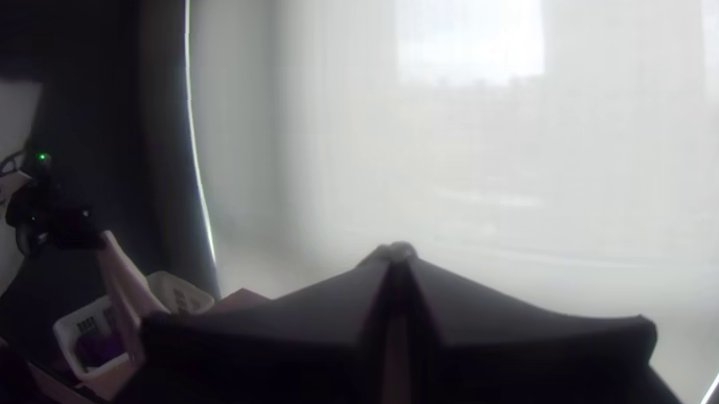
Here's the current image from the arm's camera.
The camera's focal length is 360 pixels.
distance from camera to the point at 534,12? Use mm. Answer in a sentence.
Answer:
The estimated depth of the point at 534,12 from the camera is 592 millimeters.
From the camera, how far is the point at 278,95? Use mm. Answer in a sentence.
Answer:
From the look of it, the point at 278,95 is 1017 millimeters from the camera.
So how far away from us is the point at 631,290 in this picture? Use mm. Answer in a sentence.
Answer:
From the lens, the point at 631,290 is about 629 millimeters away.
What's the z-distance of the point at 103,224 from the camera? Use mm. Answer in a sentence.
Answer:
The z-distance from the camera to the point at 103,224 is 1493 millimeters.
